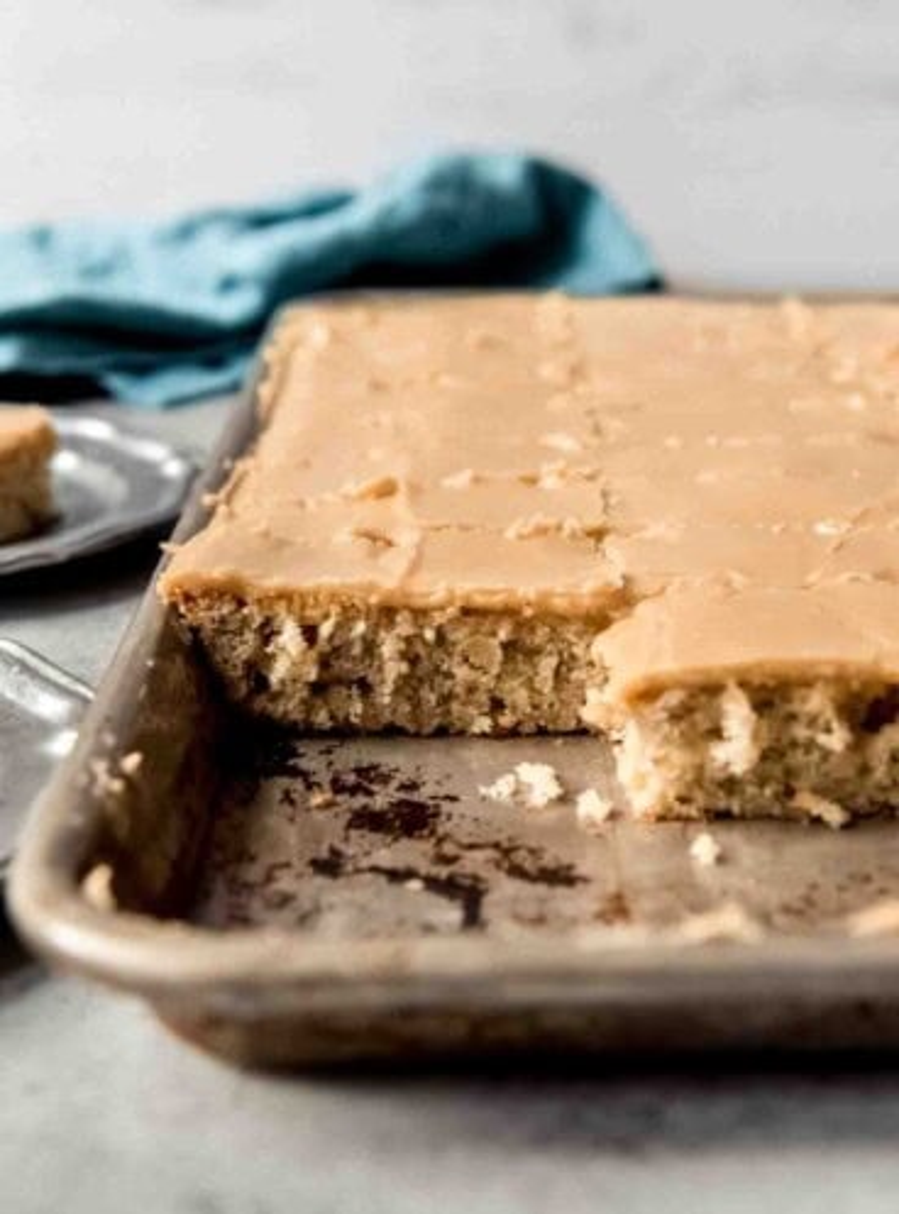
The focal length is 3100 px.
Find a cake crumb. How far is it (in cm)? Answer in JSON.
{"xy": [721, 926], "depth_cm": 49.8}
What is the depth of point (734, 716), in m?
0.563
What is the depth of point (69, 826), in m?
0.503
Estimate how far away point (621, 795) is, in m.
0.588
